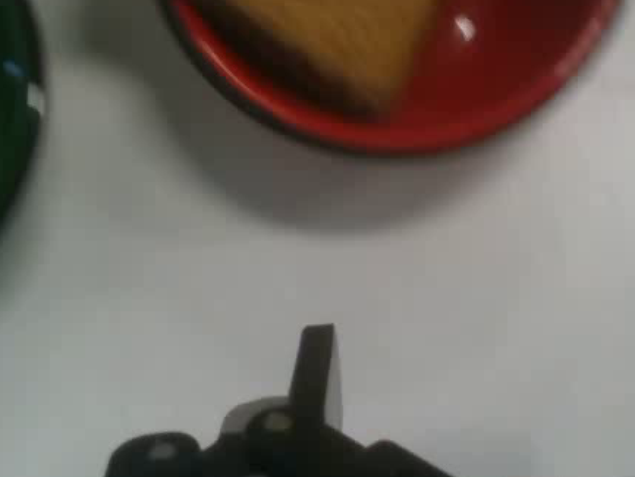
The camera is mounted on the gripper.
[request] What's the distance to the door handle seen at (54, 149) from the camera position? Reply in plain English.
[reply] I can't find the door handle in this picture.
[request] Point to the red plate.
[reply] (541, 31)
[request] Depth of the spot at pixel (260, 195) from the viewer? Reply in plain English.
[reply] About 331 mm from the camera.
[request] distance from camera to the spot at pixel (32, 330)? Reply in plain English.
[reply] Depth: 332 mm.
